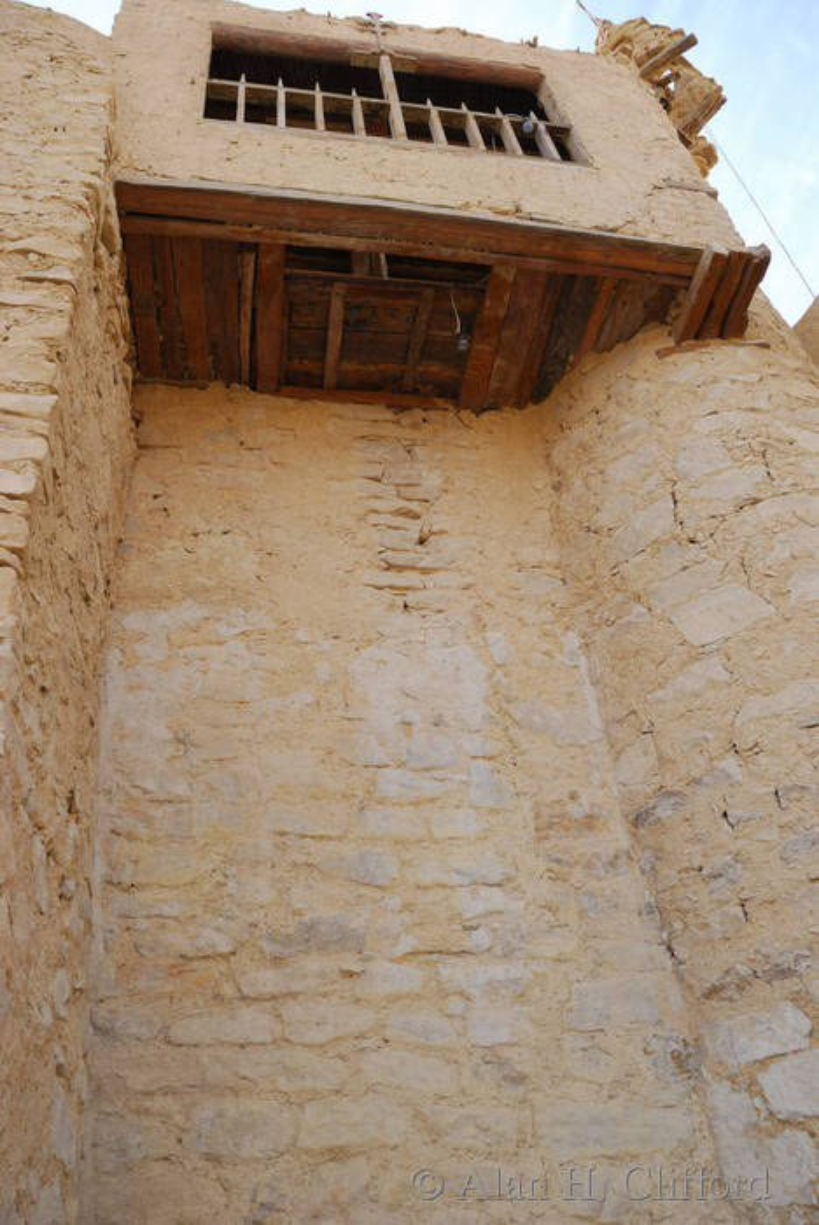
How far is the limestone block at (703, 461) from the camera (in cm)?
478.9
